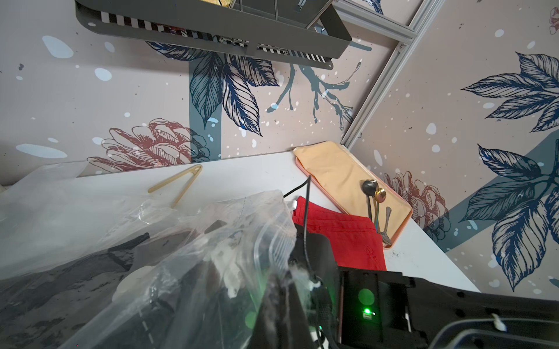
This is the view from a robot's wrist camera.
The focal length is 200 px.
### depth of the surface at (102, 96)
39.3 cm.

### What's the spatial distance between the surface at (447, 119) and the surface at (102, 96)?
89.3 cm.

### Let me know the depth of the surface at (472, 160).
56.3 cm.

### What is the Euclidean distance between the surface at (151, 55) and the surface at (197, 86)?
10.4 cm.

### how far is the surface at (472, 160) from the surface at (134, 110) in real life
89.5 cm.

